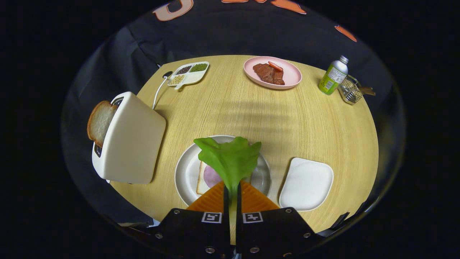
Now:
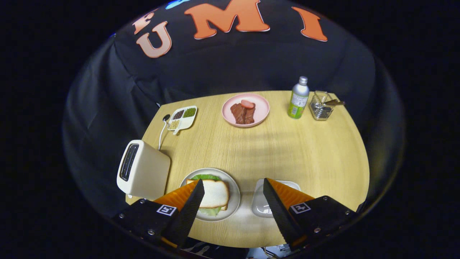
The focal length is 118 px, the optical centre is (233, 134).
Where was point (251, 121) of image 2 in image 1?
[282, 83]
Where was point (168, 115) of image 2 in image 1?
[170, 72]
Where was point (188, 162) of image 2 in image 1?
[192, 125]
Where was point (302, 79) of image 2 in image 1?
[344, 57]
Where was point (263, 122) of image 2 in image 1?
[294, 88]
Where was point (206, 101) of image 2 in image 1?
[220, 59]
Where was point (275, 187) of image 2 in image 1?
on the gripper
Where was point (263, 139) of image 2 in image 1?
[296, 106]
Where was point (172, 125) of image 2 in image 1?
[174, 80]
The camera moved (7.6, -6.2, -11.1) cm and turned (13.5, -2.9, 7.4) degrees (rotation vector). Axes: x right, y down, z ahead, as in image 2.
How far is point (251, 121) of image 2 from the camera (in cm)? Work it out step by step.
In image 1: (282, 83)
Lens distortion: too large to triangulate
Depth ≈ 44.1 cm
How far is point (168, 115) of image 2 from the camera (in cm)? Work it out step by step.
In image 1: (170, 72)
Lens distortion: too large to triangulate
Depth ≈ 63.1 cm
